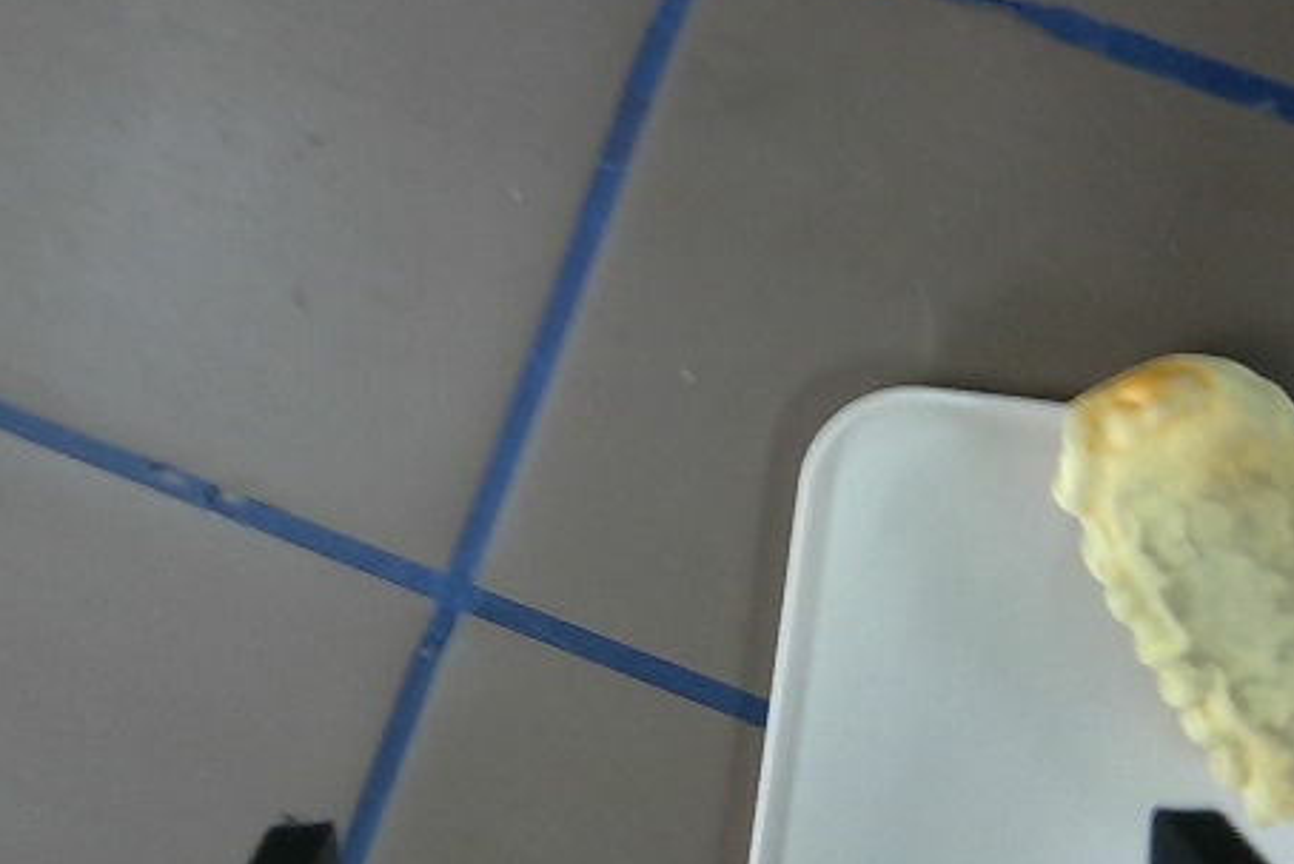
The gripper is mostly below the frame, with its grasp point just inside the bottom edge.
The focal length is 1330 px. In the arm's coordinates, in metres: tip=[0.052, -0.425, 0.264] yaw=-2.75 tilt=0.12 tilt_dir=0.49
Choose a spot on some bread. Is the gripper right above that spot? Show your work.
Bread: pixel (1224, 554)
Going straight down, the gripper lands at: (778, 447)
Error right in the image ≈ 0.122 m
Error up in the image ≈ -0.022 m
Image right, in the arm's axes = (cos(yaw), sin(yaw)) = (cos(-2.75), sin(-2.75)) = (-0.924, -0.382)
Image up, in the arm's axes = (-sin(yaw), cos(yaw)) = (0.382, -0.924)
Move = error right × image right + error up × image up = 0.122 × (-0.924, -0.382) + (-0.022) × (0.382, -0.924) = (-0.121, -0.026) m
New position = tip + move = (0.052, -0.425) + (-0.121, -0.026) = (-0.069, -0.451) m
Length of the move = √((-0.121)² + (-0.026)²) = 0.124 m
Lined up (within 0.02 m)? 0.124 ≥ 0.02, so no
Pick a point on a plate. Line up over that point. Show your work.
Plate: pixel (979, 748)
Going straight down, the gripper lands at: (778, 447)
Error right in the image ≈ 0.063 m
Error up in the image ≈ -0.101 m
Image right, in the arm's axes = (cos(yaw), sin(yaw)) = (cos(-2.75), sin(-2.75)) = (-0.924, -0.382)
Image up, in the arm's axes = (-sin(yaw), cos(yaw)) = (0.382, -0.924)
Move = error right × image right + error up × image up = 0.063 × (-0.924, -0.382) + (-0.101) × (0.382, -0.924) = (-0.097, 0.069) m
New position = tip + move = (0.052, -0.425) + (-0.097, 0.069) = (-0.045, -0.356) m
Length of the move = √((-0.097)² + 0.069²) = 0.119 m
Lined up before the move (within 0.02 m)? 0.119 ≥ 0.02, so no
